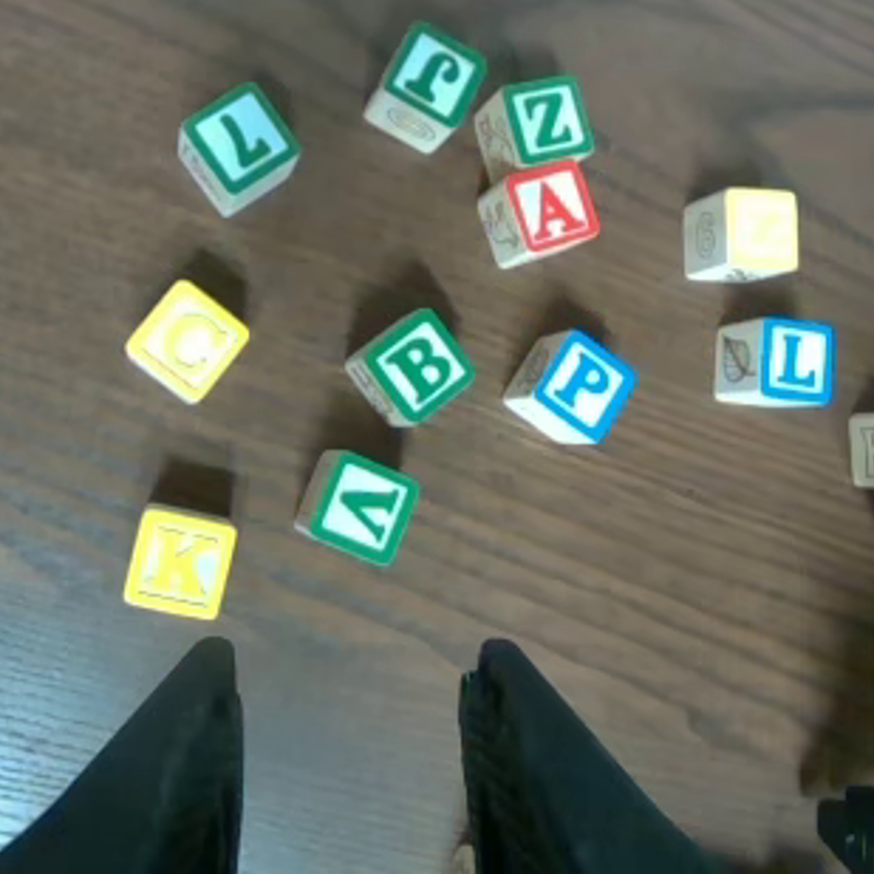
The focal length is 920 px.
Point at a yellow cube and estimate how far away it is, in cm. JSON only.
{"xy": [185, 346], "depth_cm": 29.6}
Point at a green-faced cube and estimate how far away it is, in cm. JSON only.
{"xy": [236, 142], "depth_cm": 30.4}
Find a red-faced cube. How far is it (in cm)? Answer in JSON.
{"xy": [538, 210], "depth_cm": 32.5}
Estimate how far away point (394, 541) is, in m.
0.30
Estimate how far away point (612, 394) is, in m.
0.33
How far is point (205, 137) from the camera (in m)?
0.30
